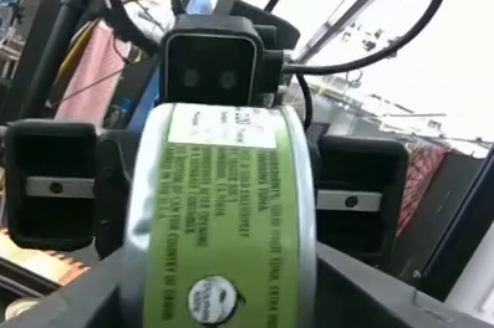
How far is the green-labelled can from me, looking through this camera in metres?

0.071 m

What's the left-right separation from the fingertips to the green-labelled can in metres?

0.004 m left

